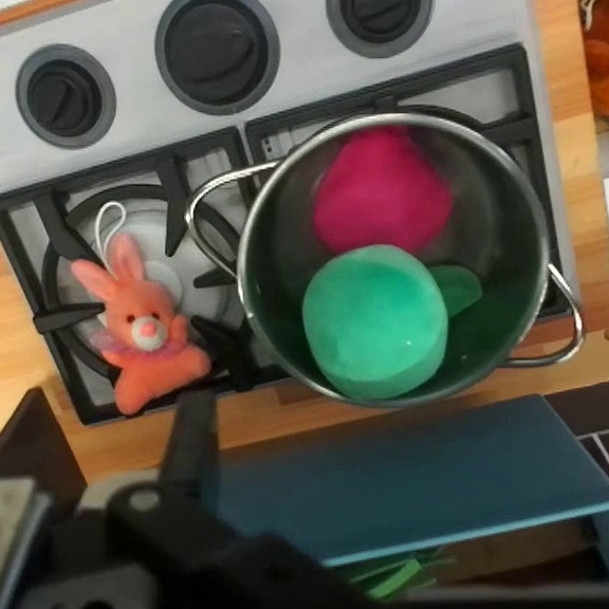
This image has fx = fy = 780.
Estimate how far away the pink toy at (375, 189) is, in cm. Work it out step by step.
True size ≈ 5.9 cm
Opposite edges: (316, 189), (450, 189)
Size in pixels = 450 - 316 = 134 px
Depth = focal length × true size / size in pixels = 780 × 5.9 / 134 = 34.3 cm
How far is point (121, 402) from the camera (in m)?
0.410
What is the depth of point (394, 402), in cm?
33.5
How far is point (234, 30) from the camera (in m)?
0.363
